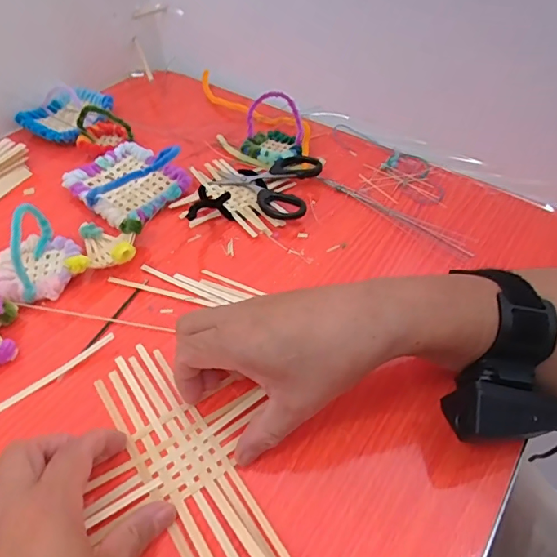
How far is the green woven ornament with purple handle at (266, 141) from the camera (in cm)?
49.2
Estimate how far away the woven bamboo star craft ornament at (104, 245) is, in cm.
39.4
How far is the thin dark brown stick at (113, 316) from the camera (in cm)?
36.4
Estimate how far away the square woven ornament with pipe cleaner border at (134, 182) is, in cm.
44.9
